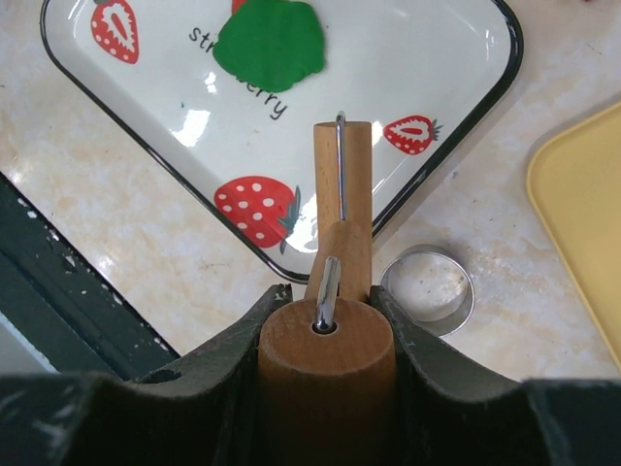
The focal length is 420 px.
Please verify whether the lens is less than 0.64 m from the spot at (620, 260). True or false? True.
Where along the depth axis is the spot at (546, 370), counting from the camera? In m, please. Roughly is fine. 0.32 m.
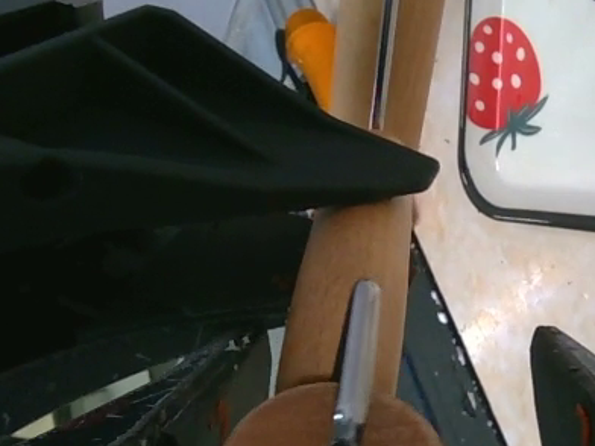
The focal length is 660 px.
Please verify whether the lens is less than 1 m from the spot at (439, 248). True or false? True.
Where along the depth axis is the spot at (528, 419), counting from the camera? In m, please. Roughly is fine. 0.39 m.
